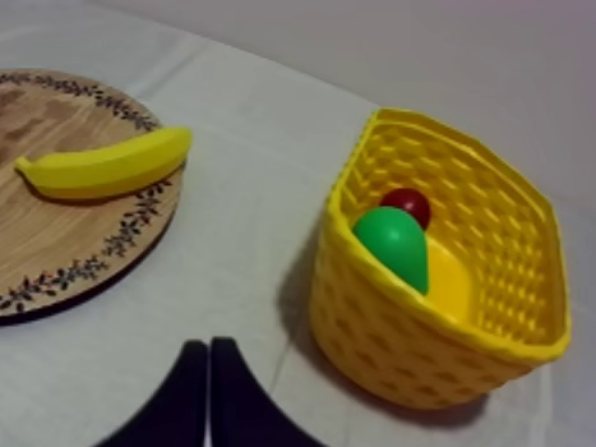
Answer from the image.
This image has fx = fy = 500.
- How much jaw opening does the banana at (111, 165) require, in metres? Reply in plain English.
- The banana at (111, 165) is roughly 0.037 metres across.
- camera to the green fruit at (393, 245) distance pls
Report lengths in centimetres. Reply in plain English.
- The green fruit at (393, 245) is at a depth of 33.8 centimetres.
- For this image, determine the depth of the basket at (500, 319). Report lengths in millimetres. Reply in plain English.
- The distance between the lens and the basket at (500, 319) is 335 millimetres.
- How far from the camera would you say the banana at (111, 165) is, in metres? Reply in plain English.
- The range from the camera to the banana at (111, 165) is 0.343 metres.
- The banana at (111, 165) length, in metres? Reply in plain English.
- Judging from the image, the banana at (111, 165) is about 0.123 metres long.
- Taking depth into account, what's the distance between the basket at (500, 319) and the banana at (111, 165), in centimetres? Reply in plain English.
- The actual distance between the basket at (500, 319) and the banana at (111, 165) is close to 31.3 centimetres.
